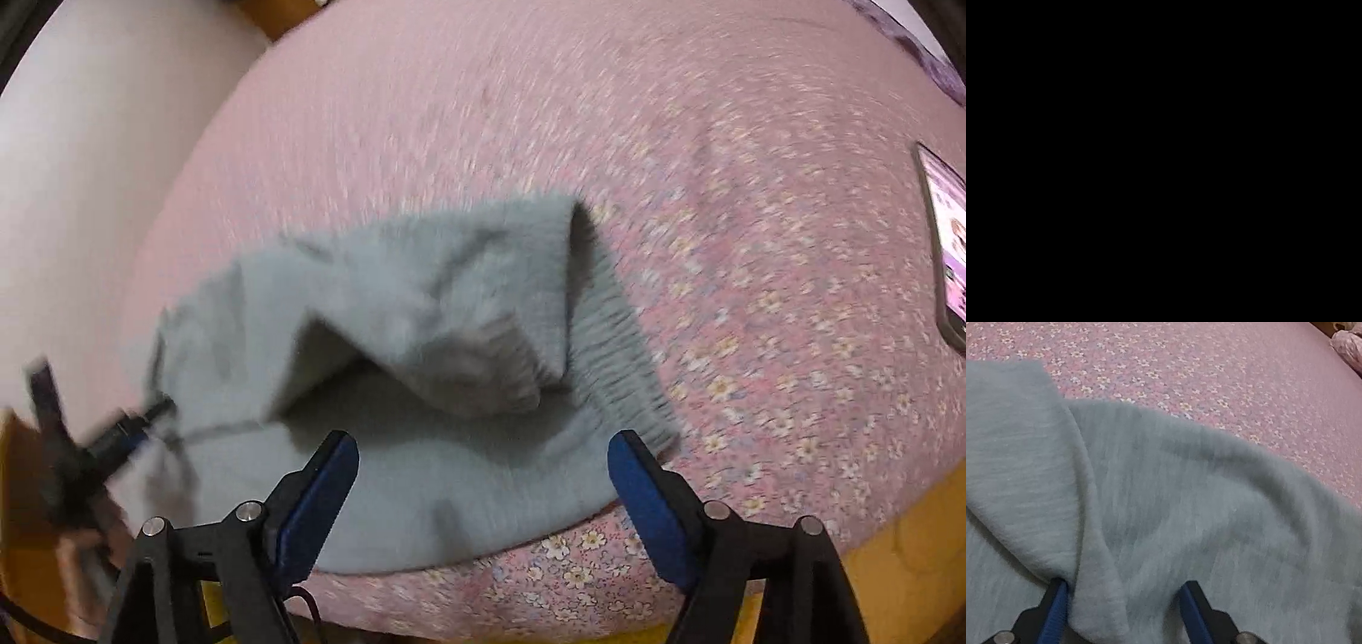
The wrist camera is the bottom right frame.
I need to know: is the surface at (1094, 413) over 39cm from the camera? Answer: no
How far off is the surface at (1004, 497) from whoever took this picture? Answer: Roughly 11.4cm from the viewpoint.
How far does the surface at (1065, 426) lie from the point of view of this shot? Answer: Depth: 14.8cm.
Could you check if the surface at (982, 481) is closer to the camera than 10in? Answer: yes
